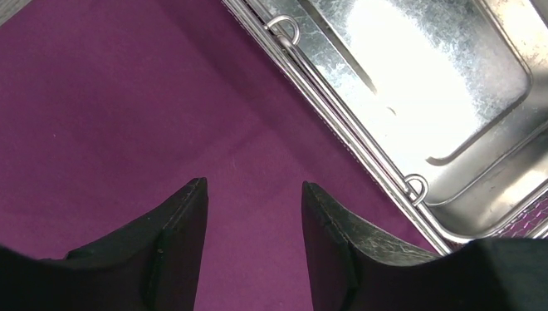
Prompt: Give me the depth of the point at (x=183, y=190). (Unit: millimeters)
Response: I'd say 125 millimeters.

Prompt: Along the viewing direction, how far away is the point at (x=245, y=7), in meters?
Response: Close to 0.169 meters.

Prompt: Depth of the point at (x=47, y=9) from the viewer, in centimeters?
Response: 21.7 centimeters.

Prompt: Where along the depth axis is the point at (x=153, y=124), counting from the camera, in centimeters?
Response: 23.8 centimeters, roughly.

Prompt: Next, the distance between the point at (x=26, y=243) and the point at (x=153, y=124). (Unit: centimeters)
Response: roughly 12.5 centimeters

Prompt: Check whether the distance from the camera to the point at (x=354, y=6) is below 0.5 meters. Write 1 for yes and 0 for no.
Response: 1

